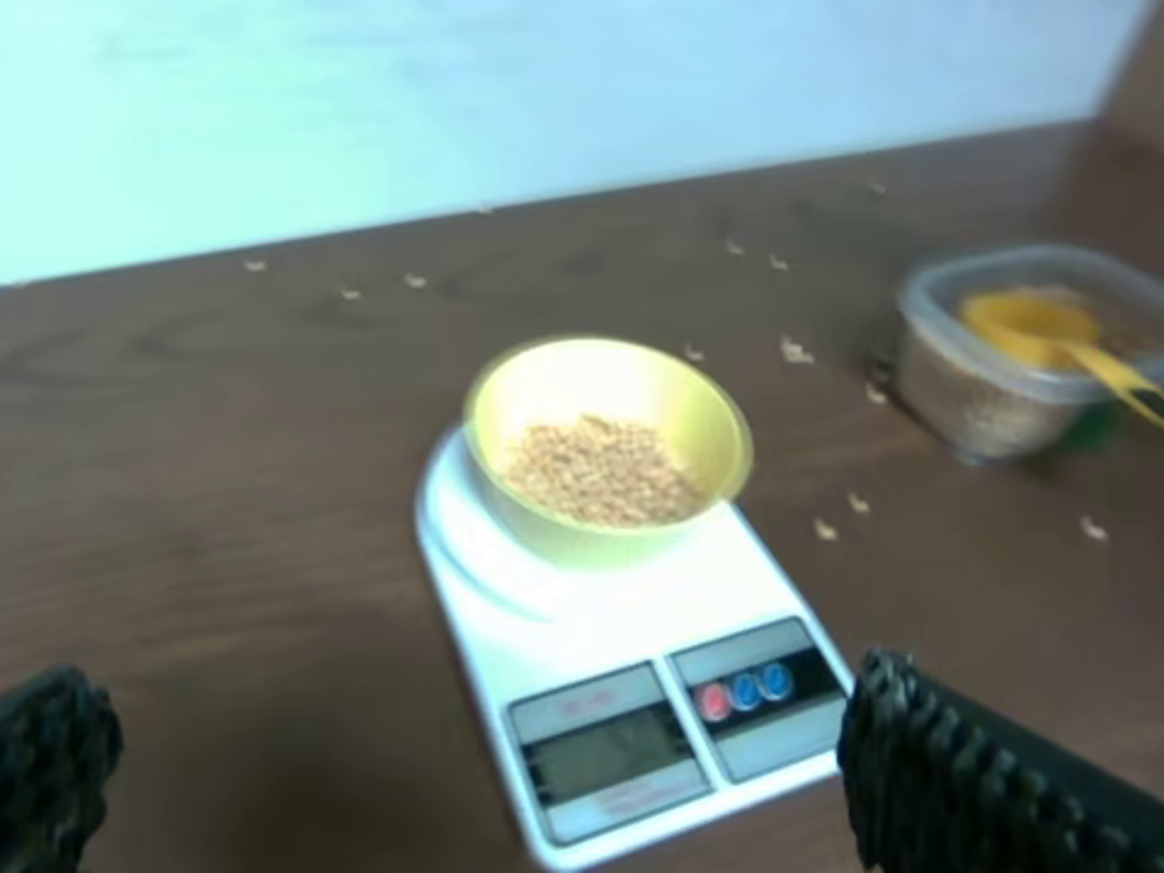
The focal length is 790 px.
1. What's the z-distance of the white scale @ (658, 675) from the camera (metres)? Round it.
0.32 metres
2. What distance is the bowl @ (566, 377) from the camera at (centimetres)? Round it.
39 centimetres
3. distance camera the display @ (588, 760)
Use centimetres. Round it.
30 centimetres
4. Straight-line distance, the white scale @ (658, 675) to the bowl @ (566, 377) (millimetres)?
145 millimetres
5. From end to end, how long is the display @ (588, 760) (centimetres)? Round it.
6 centimetres
